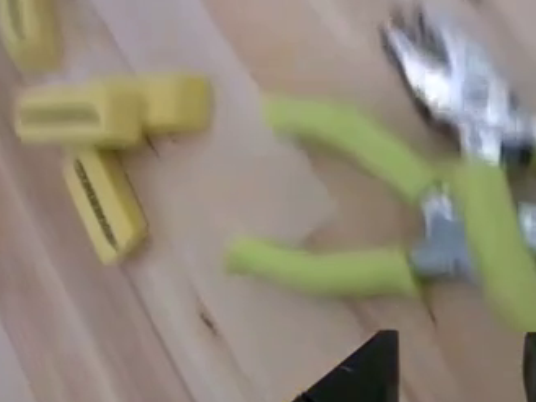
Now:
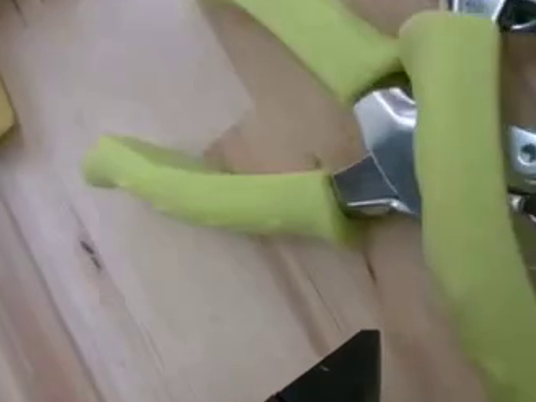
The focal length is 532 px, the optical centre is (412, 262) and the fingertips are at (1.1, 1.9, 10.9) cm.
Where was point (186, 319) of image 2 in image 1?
[289, 366]
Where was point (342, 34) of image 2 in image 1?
[409, 167]
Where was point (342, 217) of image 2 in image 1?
[415, 278]
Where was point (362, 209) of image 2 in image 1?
[428, 271]
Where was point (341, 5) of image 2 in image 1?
[407, 148]
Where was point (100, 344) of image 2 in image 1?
[213, 391]
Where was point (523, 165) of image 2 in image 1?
[533, 236]
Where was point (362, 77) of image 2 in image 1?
[425, 191]
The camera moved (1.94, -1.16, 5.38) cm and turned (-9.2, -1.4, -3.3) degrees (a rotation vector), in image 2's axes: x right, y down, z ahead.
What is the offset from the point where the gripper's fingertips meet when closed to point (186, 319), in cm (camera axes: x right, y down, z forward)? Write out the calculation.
Match in image 1: (289, 366)
Lens distortion: small
Without the rotation = (289, 366) rotated by (9.2, 1.4, 3.3) degrees = (301, 272)
Shift in x = 301 − 186 = 115 px
Pixels from centre = 301 − 412 = -111 px
Depth = (focal length × move right − pixels from centre × move ahead) ÷ shift = (532 × 1.94 − (-111) × 5.38) ÷ 115 = (1032.08 − (-597.18)) ÷ 115 = 1629.26 ÷ 115 = 14.2 cm
Right of the camera = (x − centre x) × depth ÷ focal length = (186 − 412) × 14.2 ÷ 532 = -6.0 cm
Down from the camera = (y − centre y) × depth ÷ focal length = (319 − 262) × 14.2 ÷ 532 = 1.5 cm
Offset = (right, down, depth) − fingertips = (-6.0, 1.5, 14.2) − (1.1, 1.9, 10.9) = (-7.1, -0.4, 3.3) cm
Would closing now pinch that exact spot? no
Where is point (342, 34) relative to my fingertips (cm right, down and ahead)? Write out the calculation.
Match in image 1: (409, 167)
Lens distortion: small
Without the rotation = (409, 167) rotated by (9.2, 1.4, 3.3) degrees = (430, 76)
Shift in x = 430 − 342 = 88 px
Pixels from centre = 430 − 412 = 18 px
Depth = (focal length × move right − pixels from centre × move ahead) ÷ shift = (532 × 1.94 − 18 × 5.38) ÷ 88 = (1032.08 − 96.84) ÷ 88 = 935.24 ÷ 88 = 10.6 cm
Right of the camera = (x − centre x) × depth ÷ focal length = (342 − 412) × 10.6 ÷ 532 = -1.4 cm
Down from the camera = (y − centre y) × depth ÷ focal length = (34 − 262) × 10.6 ÷ 532 = -4.5 cm
Offset = (right, down, depth) − fingertips = (-1.4, -4.5, 10.6) − (1.1, 1.9, 10.9) = (-2.5, -6.4, -0.3) cm
Would closing now pinch that exact spot? no
